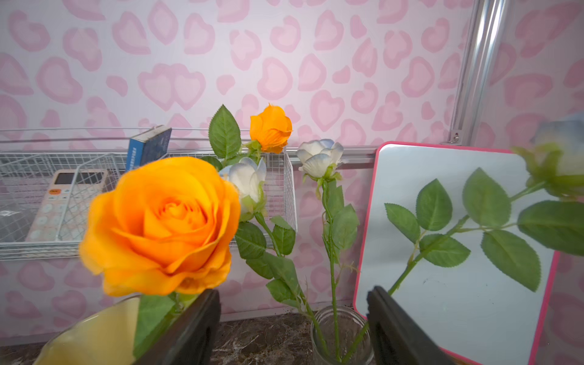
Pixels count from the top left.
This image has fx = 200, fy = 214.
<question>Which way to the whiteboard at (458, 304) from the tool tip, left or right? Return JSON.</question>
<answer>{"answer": "right"}</answer>
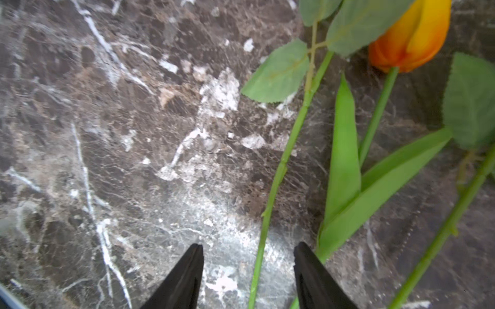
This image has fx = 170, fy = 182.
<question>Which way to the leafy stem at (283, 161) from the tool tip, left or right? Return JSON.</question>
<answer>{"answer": "right"}</answer>
